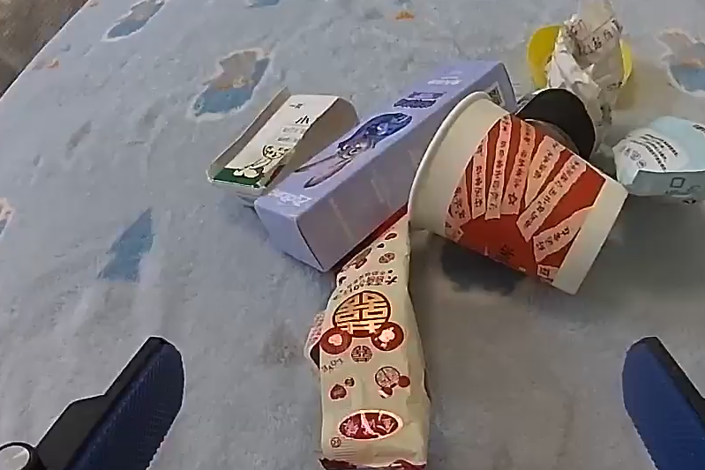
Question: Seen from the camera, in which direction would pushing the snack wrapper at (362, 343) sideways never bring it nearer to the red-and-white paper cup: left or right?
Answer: left

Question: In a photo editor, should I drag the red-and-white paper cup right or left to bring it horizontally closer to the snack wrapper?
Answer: left

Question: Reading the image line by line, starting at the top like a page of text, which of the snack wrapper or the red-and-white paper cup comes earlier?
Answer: the red-and-white paper cup

